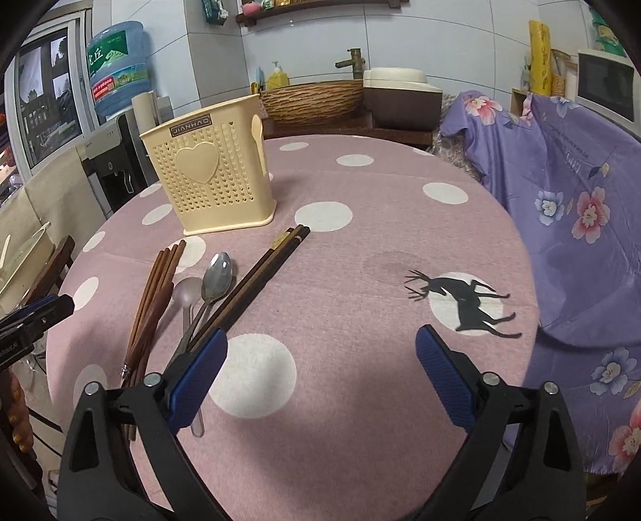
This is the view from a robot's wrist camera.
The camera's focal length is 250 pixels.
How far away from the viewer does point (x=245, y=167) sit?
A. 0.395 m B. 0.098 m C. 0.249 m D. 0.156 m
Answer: C. 0.249 m
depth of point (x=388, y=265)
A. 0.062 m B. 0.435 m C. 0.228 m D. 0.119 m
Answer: C. 0.228 m
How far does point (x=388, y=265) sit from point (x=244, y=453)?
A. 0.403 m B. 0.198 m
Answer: B. 0.198 m
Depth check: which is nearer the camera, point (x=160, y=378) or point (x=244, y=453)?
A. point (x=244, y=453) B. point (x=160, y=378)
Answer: B. point (x=160, y=378)
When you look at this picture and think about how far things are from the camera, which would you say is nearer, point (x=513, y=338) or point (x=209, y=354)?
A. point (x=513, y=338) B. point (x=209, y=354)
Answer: B. point (x=209, y=354)
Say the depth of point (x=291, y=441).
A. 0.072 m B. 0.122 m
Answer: B. 0.122 m
